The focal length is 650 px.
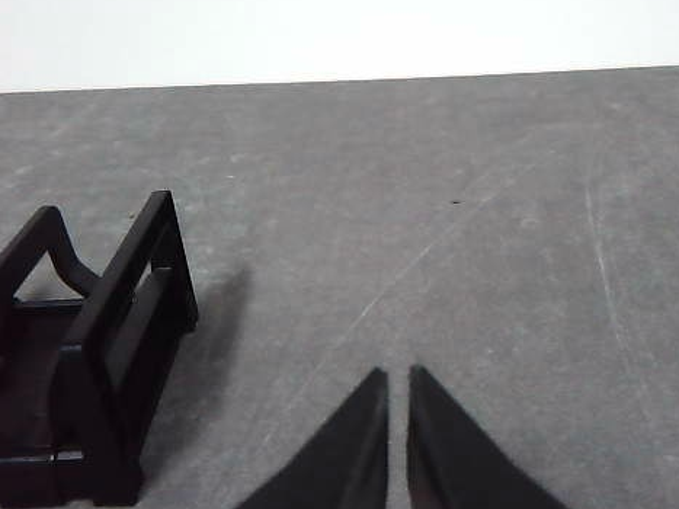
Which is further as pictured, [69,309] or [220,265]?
[220,265]

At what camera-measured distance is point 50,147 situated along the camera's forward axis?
1.920 ft

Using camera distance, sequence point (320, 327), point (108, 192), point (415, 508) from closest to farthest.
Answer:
1. point (415, 508)
2. point (320, 327)
3. point (108, 192)

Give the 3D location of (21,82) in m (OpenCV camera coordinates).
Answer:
(-0.335, -0.183, 0.723)

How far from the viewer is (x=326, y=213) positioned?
0.457m

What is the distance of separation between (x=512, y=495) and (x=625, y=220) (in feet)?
1.271

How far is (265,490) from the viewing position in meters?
0.082

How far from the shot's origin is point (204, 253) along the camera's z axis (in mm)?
422

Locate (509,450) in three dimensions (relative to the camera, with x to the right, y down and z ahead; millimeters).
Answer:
(71, 82, 272)

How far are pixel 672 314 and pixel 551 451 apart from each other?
122mm

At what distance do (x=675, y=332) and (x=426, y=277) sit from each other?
0.136 metres

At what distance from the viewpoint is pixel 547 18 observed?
0.671 meters

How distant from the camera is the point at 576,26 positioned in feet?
2.215

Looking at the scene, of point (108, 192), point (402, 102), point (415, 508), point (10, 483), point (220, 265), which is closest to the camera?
point (415, 508)

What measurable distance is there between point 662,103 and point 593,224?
260 millimetres

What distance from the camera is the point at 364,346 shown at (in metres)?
0.335

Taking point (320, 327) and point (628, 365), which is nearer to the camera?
point (628, 365)

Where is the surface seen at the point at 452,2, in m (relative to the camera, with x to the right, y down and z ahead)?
(0.117, -0.262, 0.666)

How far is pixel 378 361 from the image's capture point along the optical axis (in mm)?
324

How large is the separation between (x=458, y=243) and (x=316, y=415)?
0.536 ft

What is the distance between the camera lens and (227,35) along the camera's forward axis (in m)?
0.691

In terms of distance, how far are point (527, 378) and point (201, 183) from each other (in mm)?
302
